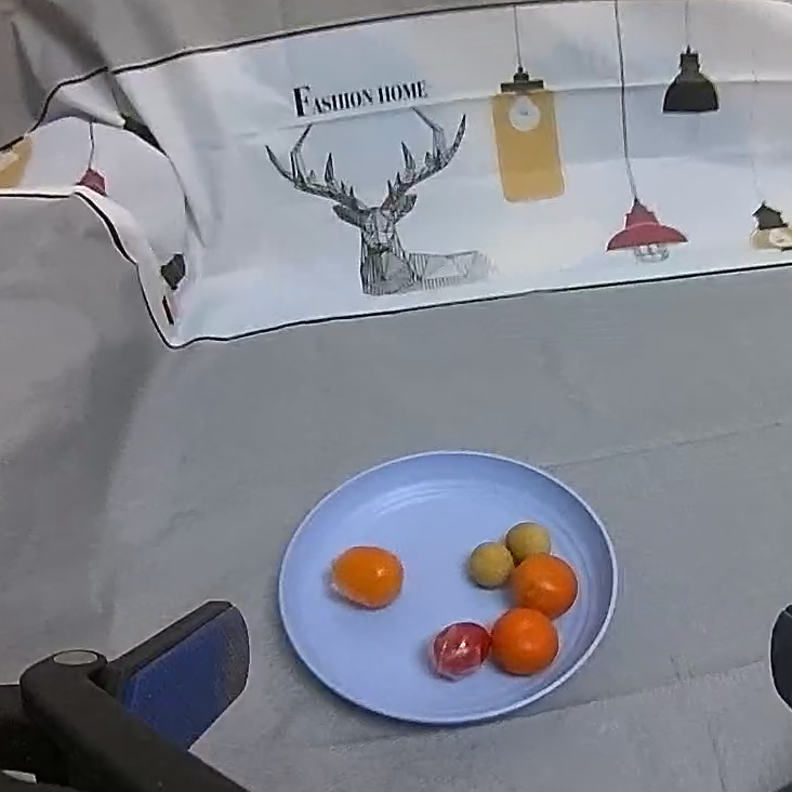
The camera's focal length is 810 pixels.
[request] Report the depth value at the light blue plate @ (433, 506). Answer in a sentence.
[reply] It's about 20.6 inches away.
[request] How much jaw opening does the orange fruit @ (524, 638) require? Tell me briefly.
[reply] Around 1.4 inches, I'd say.
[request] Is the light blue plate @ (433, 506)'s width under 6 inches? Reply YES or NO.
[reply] NO
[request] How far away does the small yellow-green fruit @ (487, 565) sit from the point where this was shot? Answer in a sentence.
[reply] It's about 18.8 inches away.
